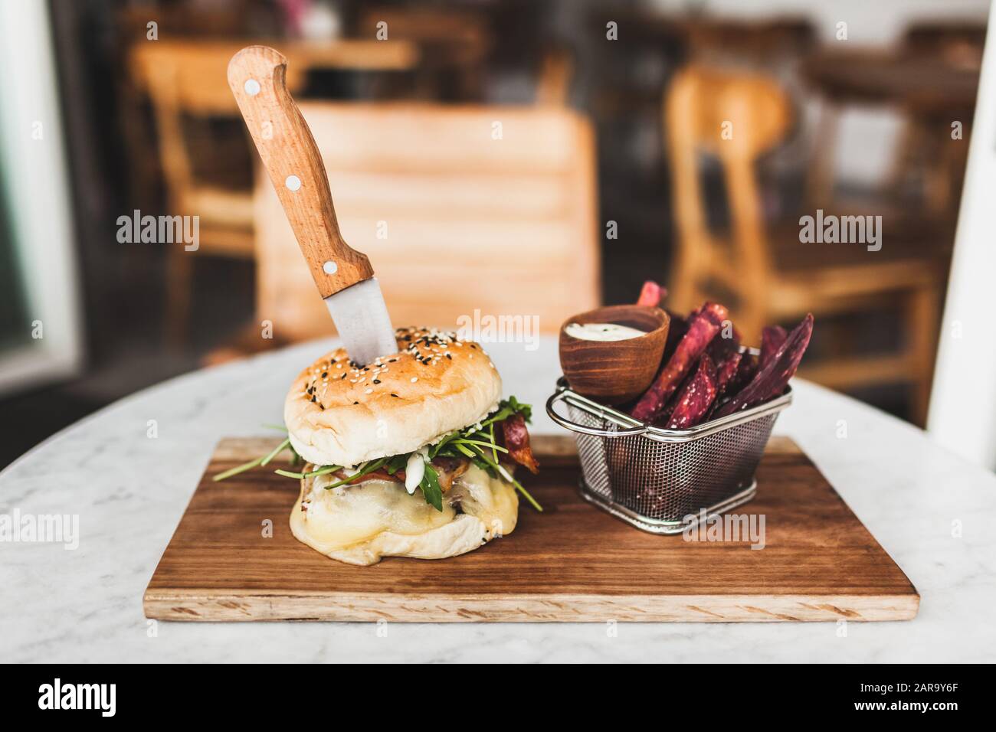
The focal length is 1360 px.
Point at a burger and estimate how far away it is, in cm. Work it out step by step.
Location: (407, 451)
Endpoints: (259, 461), (528, 419)
Apparent size = √((528 - 259)² + (461 - 419)²) = 272 px
Actual size ≈ 12.6 cm
Depth = focal length · actual size / apparent size = 1360 · 12.6 / 272 = 63.0 cm
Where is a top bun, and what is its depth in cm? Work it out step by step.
Location: (389, 400)
Endpoints: (288, 427), (495, 370)
Apparent size = √((495 - 288)² + (427 - 370)²) = 215 px
Actual size ≈ 10.0 cm
Depth = focal length · actual size / apparent size = 1360 · 10.0 / 215 = 63.3 cm
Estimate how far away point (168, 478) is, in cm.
72.6
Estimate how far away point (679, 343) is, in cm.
66.2
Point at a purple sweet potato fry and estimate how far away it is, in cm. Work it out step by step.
Location: (680, 361)
Endpoints: (640, 419), (719, 305)
Apparent size = √((719 - 640)² + (419 - 305)²) = 139 px
Actual size ≈ 6.7 cm
Depth = focal length · actual size / apparent size = 1360 · 6.7 / 139 = 65.6 cm
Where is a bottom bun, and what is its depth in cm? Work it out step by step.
Location: (402, 518)
Endpoints: (291, 524), (516, 512)
Apparent size = √((516 - 291)² + (524 - 512)²) = 225 px
Actual size ≈ 10.4 cm
Depth = focal length · actual size / apparent size = 1360 · 10.4 / 225 = 62.9 cm
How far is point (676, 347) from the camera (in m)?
0.67
